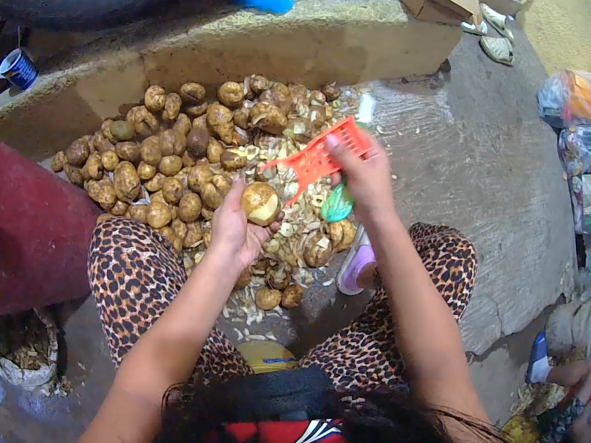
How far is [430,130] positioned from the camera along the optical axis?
2.837ft

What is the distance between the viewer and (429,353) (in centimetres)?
27.1

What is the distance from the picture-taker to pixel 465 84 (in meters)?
0.878

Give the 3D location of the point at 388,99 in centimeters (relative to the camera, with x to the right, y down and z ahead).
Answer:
(33.8, -40.5, 87.4)

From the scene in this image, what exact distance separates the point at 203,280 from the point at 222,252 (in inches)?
1.53

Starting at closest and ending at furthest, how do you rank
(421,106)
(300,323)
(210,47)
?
(210,47), (300,323), (421,106)

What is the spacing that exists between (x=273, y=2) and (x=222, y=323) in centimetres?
84.5

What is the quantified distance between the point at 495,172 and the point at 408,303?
87.6 cm

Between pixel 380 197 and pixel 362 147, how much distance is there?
6.6 centimetres

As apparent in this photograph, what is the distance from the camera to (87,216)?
22.53 inches

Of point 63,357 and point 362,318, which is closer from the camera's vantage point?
point 362,318

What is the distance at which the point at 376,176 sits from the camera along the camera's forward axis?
12.06 inches

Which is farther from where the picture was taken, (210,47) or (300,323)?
(300,323)

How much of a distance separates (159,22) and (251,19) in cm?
21.4

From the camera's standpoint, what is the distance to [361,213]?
322 mm

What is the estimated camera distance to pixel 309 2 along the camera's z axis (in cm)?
54.7

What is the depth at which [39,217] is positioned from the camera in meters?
0.374

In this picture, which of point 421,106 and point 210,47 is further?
point 421,106

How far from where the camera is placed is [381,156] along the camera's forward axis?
319 mm

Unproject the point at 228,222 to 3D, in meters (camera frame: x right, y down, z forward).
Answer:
(-0.078, 0.001, 0.325)

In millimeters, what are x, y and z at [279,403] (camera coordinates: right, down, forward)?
(-8, 226, 300)

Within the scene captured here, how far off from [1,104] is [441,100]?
1398 mm

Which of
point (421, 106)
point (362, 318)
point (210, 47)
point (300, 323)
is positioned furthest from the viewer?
point (421, 106)
